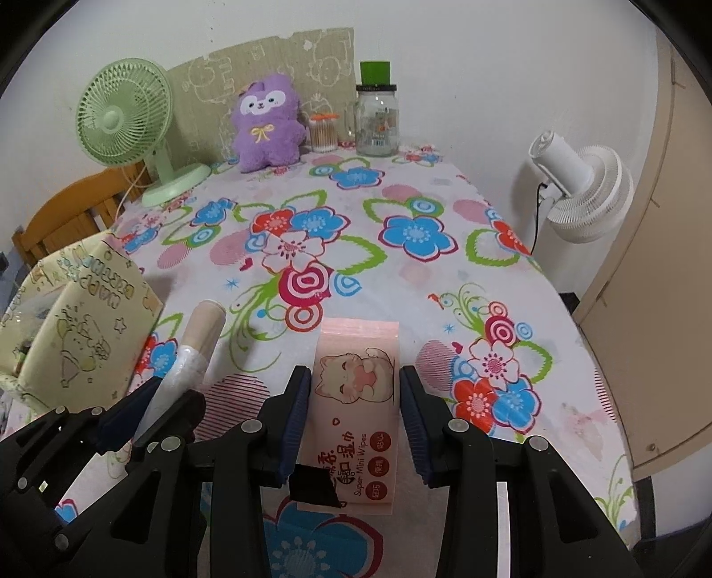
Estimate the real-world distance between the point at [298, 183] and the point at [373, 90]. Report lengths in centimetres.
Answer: 21.1 cm
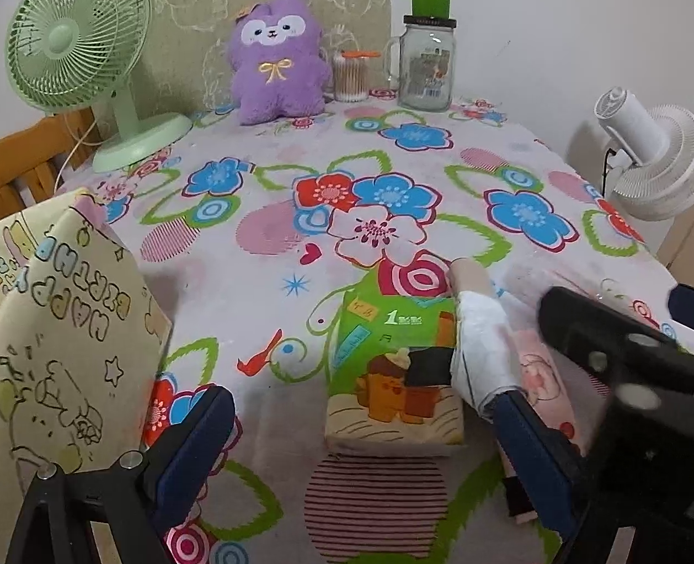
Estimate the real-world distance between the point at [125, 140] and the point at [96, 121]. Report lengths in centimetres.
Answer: 18.9 cm
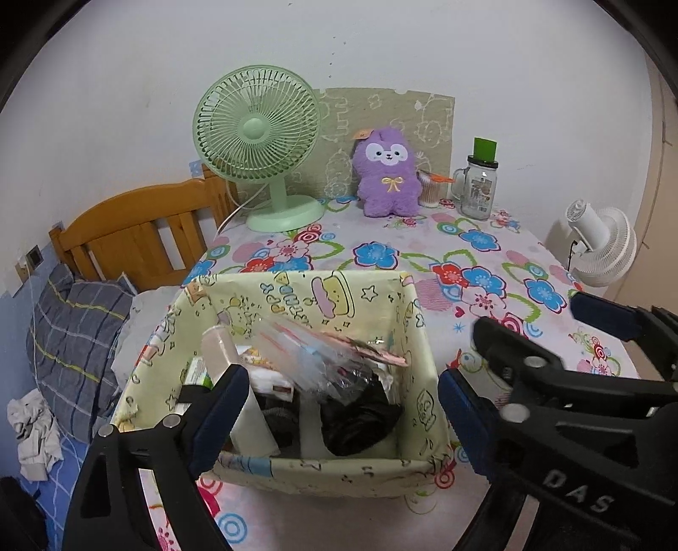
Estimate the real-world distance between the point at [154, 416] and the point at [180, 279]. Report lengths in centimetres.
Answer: 73.9 cm
